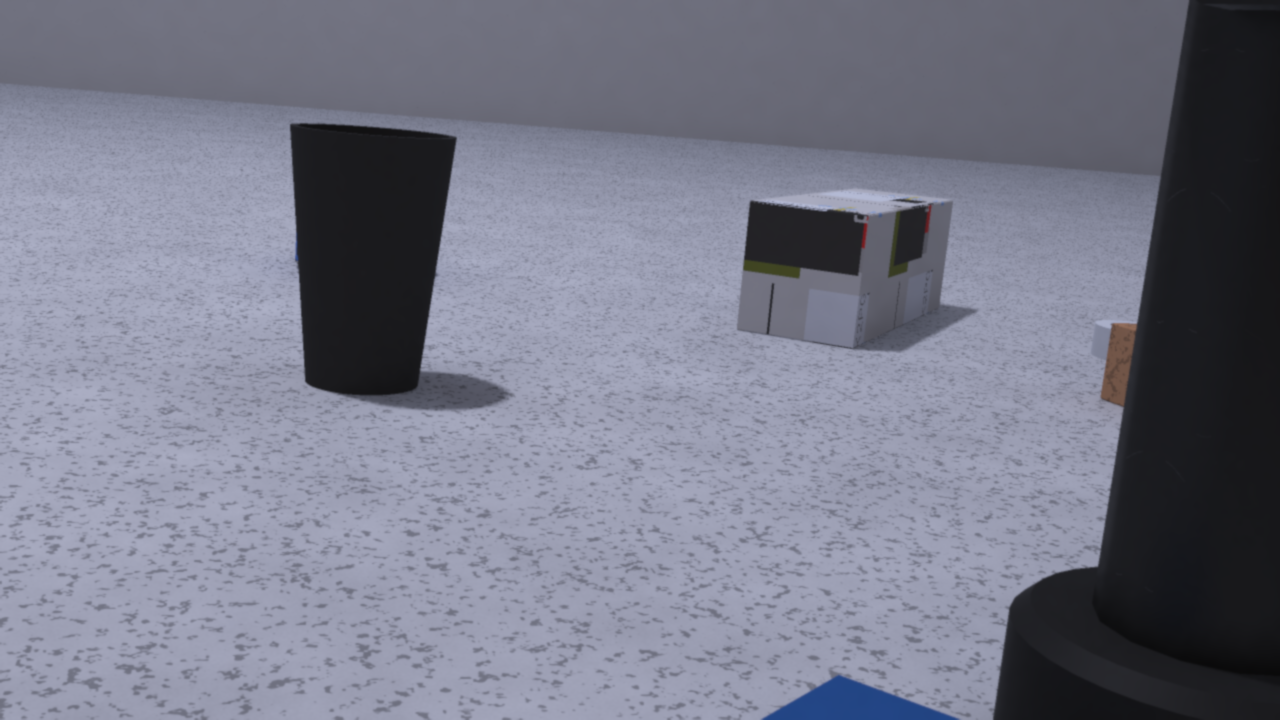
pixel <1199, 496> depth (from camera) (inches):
10.9
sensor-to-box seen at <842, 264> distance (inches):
31.0
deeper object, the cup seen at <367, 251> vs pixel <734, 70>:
pixel <734, 70>
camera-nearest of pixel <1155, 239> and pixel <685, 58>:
pixel <1155, 239>
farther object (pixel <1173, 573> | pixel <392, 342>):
pixel <392, 342>
